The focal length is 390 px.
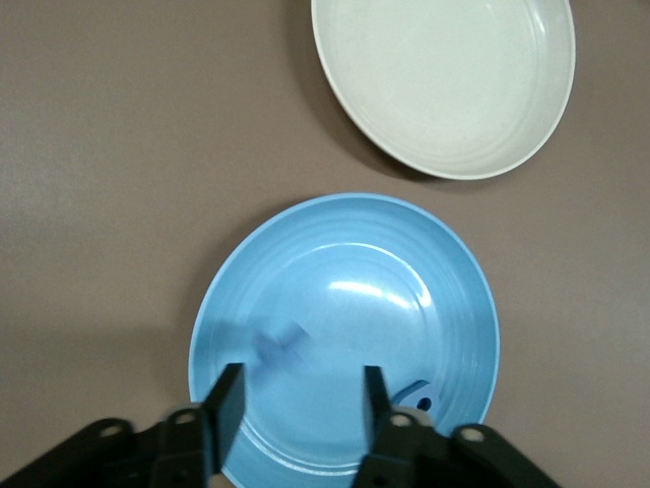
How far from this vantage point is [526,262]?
305 millimetres

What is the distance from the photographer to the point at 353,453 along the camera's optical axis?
25.6 centimetres

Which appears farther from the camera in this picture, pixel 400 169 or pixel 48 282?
pixel 400 169

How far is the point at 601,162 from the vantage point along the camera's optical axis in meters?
0.328

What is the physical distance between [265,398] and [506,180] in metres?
0.234

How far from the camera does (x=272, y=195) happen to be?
24.9 centimetres

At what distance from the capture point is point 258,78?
247 millimetres

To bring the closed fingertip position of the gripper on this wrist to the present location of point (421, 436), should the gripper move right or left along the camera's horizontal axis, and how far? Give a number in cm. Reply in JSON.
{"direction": "right", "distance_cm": 3.7}

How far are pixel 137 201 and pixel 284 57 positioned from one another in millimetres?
129

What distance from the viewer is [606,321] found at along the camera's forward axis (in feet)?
1.081

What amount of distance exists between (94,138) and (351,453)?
0.813 feet

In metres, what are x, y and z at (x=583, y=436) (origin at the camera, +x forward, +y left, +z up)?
(0.322, -0.211, -0.155)

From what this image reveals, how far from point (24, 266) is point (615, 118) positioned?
0.444 m

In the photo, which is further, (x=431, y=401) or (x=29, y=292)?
(x=431, y=401)

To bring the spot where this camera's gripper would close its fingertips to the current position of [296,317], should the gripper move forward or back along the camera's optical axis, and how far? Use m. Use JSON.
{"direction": "forward", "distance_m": 0.083}

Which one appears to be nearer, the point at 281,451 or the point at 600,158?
the point at 281,451

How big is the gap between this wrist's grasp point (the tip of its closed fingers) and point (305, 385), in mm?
89

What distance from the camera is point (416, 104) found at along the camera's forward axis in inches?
10.79

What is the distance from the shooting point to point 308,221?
23.8 centimetres

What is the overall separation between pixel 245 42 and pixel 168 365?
203 mm

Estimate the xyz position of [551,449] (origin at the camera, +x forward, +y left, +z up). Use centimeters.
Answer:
(31.2, -17.9, -16.1)

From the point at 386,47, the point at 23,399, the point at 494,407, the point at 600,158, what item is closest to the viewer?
the point at 23,399

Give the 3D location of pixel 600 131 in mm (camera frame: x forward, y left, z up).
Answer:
(328, -230, 98)

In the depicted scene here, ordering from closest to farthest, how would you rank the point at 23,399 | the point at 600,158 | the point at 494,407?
the point at 23,399, the point at 494,407, the point at 600,158

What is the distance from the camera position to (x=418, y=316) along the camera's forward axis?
0.272m

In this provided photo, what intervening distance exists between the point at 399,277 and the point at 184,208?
14.5cm

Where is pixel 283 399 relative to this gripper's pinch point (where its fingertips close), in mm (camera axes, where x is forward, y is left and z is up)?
(81, 17, -32)
